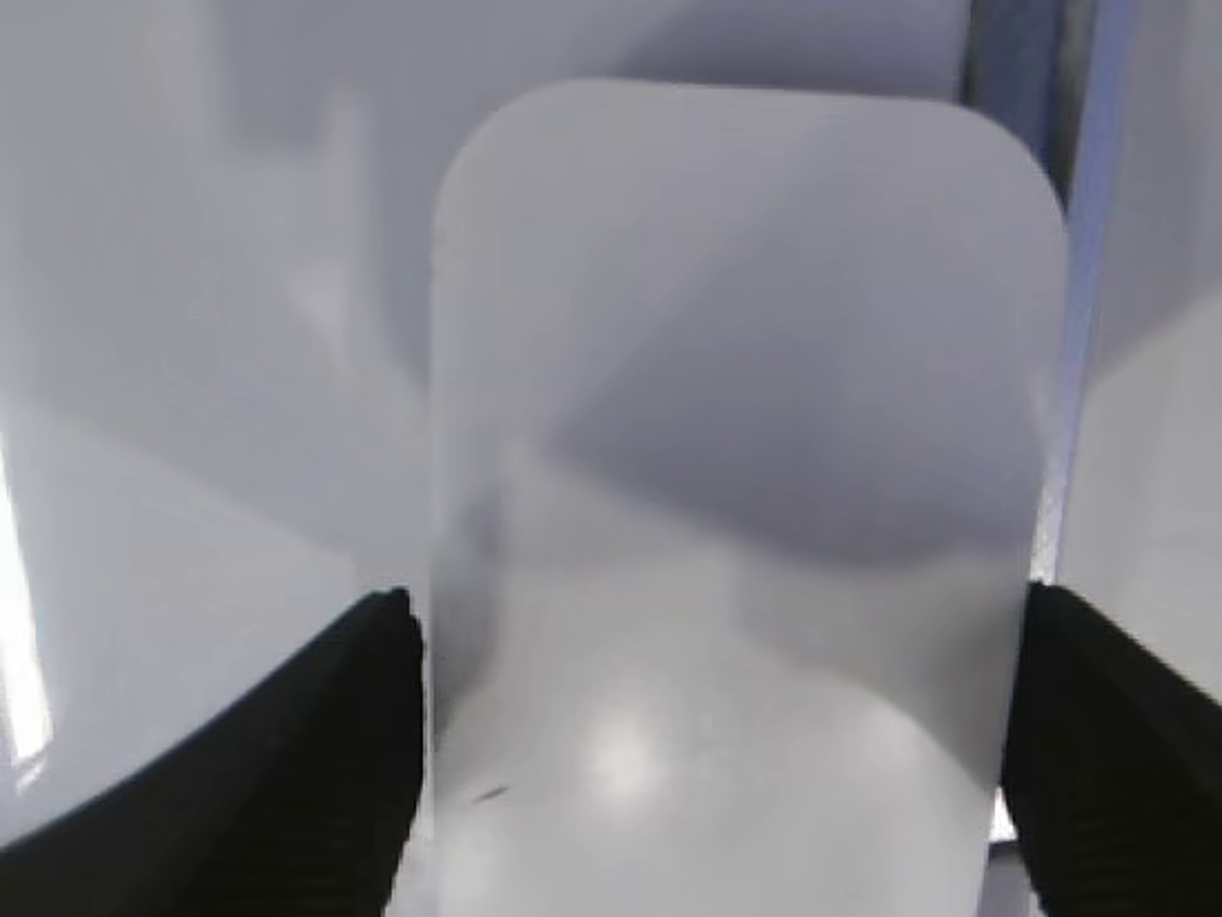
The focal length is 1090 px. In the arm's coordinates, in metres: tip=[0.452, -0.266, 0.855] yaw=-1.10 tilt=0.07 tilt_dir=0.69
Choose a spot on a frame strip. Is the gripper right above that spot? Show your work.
Frame strip: at (1036, 70)
Where the gripper would land: (706, 655)
Error right in the picture ≈ 0.038 m
Error up in the picture ≈ 0.061 m
Picture right, in the arm's axes = (cos(yaw), sin(yaw)) = (cos(-1.10), sin(-1.10)) = (0.454, -0.891)
Picture up, in the arm's axes = (-sin(yaw), cos(yaw)) = (0.891, 0.454)
Move = error right · picture right + error up · picture up = 0.038 · (0.454, -0.891) + 0.061 · (0.891, 0.454) = (0.072, -0.006) m
New position = tip + move = (0.452, -0.266) + (0.072, -0.006) = (0.524, -0.272) m
Distance to move = √(0.072² + (-0.006)²) = 0.072 m
Lined up (within 0.02 m)? 0.072 ≥ 0.02, so no
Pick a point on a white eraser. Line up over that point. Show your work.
White eraser: at (735, 488)
Where the gripper would land: (706, 655)
Error right in the picture ≈ 0.002 m
Error up in the picture ≈ 0.024 m
Picture right, in the arm's axes = (cos(yaw), sin(yaw)) = (cos(-1.10), sin(-1.10)) = (0.454, -0.891)
Picture up, in the arm's axes = (-sin(yaw), cos(yaw)) = (0.891, 0.454)
Move = error right · picture right + error up · picture up = 0.002 · (0.454, -0.891) + 0.024 · (0.891, 0.454) = (0.022, 0.009) m
New position = tip + move = (0.452, -0.266) + (0.022, 0.009) = (0.474, -0.257) m
Distance to move = √(0.022² + 0.009²) = 0.024 m
Lined up already (within 0.02 m)? 0.024 ≥ 0.02, so no
